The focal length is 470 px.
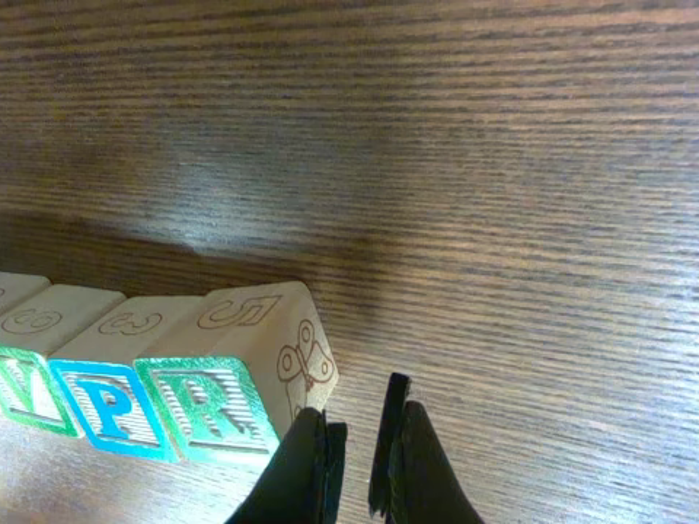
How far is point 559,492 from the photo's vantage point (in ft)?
0.384

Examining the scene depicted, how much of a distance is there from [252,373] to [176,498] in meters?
0.124

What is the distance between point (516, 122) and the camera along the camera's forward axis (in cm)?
8.3

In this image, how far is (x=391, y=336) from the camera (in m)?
0.112

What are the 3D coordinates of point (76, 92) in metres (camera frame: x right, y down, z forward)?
(-0.065, -0.041, 0.109)

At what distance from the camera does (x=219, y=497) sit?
17.1 centimetres

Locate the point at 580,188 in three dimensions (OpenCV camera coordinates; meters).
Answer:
(0.041, -0.013, 0.085)

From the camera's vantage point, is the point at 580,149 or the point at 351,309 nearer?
the point at 580,149

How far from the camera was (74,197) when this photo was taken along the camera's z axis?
12.5 centimetres

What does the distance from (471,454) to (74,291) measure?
12.1 centimetres

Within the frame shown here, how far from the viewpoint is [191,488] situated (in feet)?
0.572

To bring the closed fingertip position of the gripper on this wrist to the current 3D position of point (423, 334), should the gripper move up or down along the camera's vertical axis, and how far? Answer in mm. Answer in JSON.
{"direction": "up", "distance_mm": 18}

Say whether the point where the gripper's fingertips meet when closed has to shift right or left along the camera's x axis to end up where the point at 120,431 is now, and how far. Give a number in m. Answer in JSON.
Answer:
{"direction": "left", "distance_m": 0.052}

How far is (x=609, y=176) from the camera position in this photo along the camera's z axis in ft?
0.270

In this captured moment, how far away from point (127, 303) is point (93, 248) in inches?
0.76

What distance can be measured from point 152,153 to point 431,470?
0.092 m

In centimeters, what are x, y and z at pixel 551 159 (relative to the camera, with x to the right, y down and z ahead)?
(3.5, -1.8, 8.4)

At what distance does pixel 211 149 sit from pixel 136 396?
5.9 centimetres

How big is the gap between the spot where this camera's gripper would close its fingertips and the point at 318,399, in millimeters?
17

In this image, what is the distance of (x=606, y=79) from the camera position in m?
0.076

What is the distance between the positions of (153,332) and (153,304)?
0.60 inches

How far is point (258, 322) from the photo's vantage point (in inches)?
3.99

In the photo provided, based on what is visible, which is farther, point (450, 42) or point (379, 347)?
point (379, 347)

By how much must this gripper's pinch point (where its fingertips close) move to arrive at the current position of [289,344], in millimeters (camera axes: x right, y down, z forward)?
(-9, -16, 9)

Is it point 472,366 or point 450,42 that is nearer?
point 450,42
